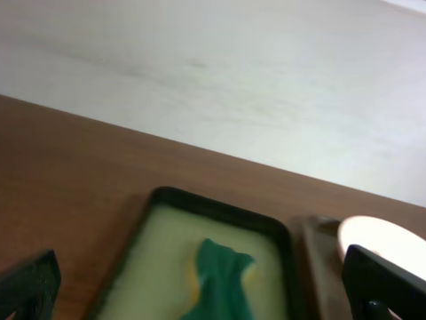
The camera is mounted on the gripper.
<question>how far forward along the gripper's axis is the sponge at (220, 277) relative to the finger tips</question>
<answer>~0.140 meters</answer>
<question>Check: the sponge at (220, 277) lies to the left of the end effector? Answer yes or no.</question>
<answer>no</answer>
